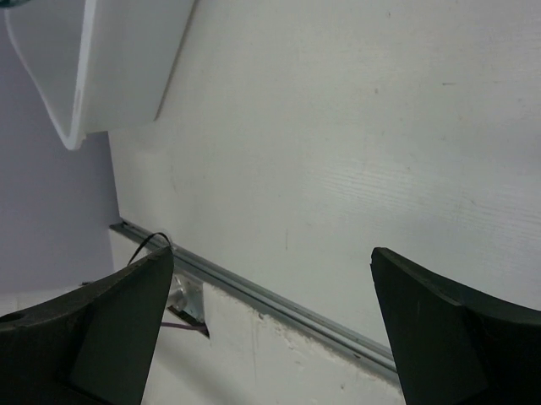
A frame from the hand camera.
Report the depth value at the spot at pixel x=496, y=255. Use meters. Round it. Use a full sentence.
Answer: The camera is separated from the spot at pixel x=496, y=255 by 0.27 m.
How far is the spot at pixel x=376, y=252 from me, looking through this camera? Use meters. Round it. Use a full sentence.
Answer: The z-distance from the camera to the spot at pixel x=376, y=252 is 0.14 m.
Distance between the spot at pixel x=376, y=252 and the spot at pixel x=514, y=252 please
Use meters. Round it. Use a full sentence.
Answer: The actual distance between the spot at pixel x=376, y=252 and the spot at pixel x=514, y=252 is close to 0.19 m.
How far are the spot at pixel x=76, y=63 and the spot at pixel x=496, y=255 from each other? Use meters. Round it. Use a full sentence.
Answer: The straight-line distance between the spot at pixel x=76, y=63 and the spot at pixel x=496, y=255 is 0.70 m.
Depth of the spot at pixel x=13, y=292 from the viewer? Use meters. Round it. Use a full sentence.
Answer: In this image, the depth of the spot at pixel x=13, y=292 is roughly 0.71 m.
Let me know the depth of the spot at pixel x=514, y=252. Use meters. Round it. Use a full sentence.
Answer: The depth of the spot at pixel x=514, y=252 is 0.26 m.
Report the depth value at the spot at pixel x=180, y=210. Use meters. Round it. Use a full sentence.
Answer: The camera is separated from the spot at pixel x=180, y=210 by 0.59 m.
